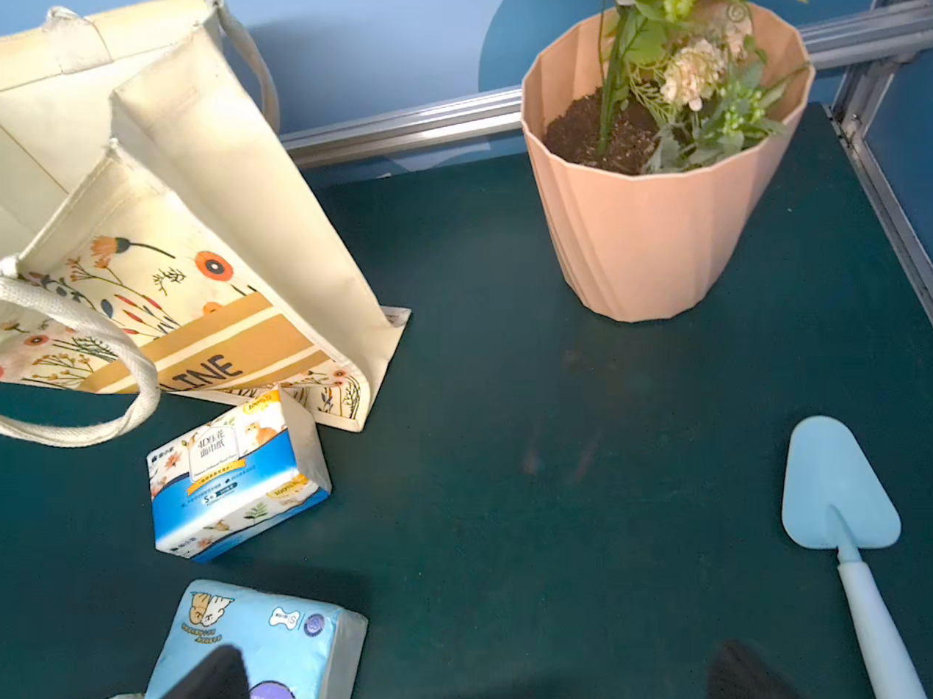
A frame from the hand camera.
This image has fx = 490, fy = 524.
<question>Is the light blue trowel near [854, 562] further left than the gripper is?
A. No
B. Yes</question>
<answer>A</answer>
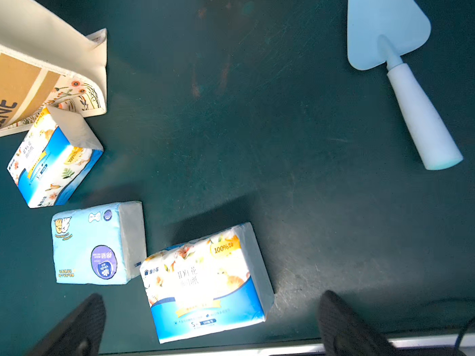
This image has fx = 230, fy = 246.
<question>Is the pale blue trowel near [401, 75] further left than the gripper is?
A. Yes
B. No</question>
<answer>B</answer>
